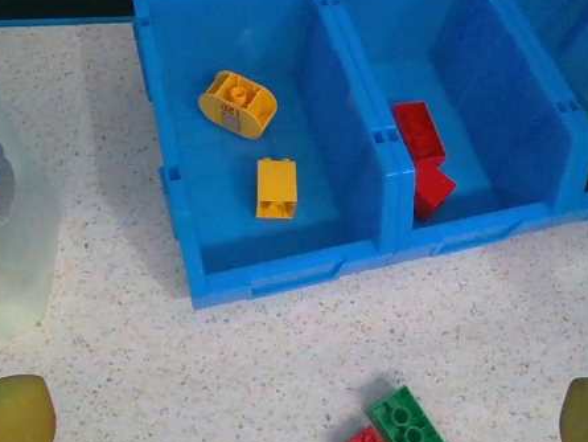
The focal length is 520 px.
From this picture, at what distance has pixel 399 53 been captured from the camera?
0.530m

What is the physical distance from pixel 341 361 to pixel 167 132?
0.705 ft

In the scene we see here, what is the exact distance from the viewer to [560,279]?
0.452m

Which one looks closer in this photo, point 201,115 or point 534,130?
point 534,130

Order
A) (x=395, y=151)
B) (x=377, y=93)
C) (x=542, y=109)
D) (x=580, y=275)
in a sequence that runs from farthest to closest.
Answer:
1. (x=580, y=275)
2. (x=542, y=109)
3. (x=377, y=93)
4. (x=395, y=151)

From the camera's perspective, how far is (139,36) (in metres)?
0.379

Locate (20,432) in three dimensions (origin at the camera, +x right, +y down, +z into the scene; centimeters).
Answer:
(-4.5, 3.5, 8.5)

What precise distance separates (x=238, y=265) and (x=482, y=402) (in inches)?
8.68

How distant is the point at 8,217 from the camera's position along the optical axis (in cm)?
31.5

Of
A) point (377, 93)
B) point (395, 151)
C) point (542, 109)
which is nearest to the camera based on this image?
point (395, 151)

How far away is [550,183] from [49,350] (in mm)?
410

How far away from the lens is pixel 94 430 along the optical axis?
14.18 inches

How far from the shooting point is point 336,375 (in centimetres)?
39.5

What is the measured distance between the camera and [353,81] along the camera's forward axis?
0.382 metres

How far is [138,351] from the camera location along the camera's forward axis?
15.24 inches

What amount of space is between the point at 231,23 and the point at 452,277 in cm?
28.8

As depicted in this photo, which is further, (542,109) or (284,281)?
(542,109)

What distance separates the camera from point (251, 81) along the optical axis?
1.629 feet

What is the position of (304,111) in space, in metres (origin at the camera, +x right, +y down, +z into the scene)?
(0.010, -0.106, 0.498)

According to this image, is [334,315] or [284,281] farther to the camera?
[334,315]

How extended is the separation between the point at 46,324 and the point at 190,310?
107mm

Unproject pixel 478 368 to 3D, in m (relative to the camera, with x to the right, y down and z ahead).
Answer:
(0.148, 0.117, 0.409)

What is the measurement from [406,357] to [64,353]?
0.261 meters
